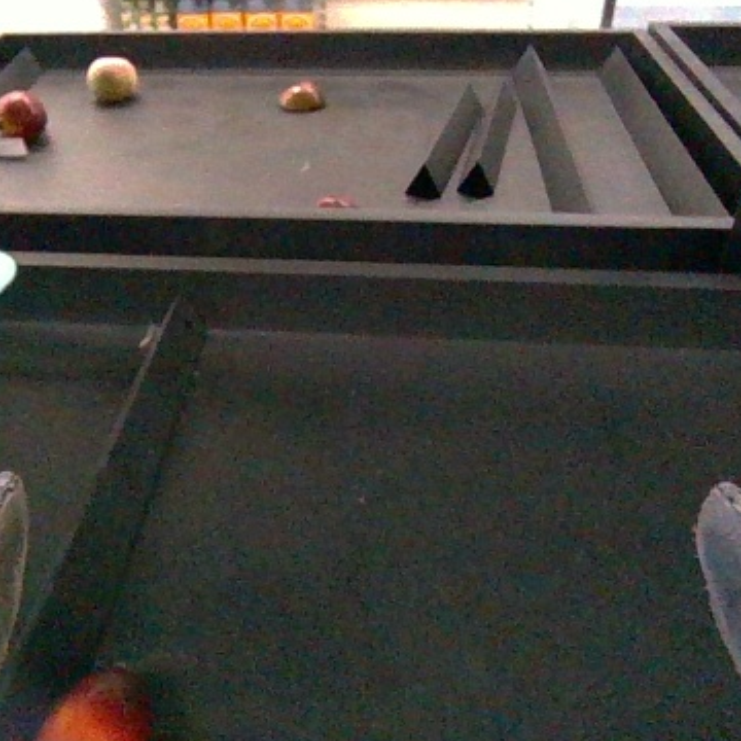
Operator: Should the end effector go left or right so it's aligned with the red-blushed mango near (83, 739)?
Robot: Left
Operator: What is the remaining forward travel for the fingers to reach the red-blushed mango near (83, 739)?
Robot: ~187 millimeters
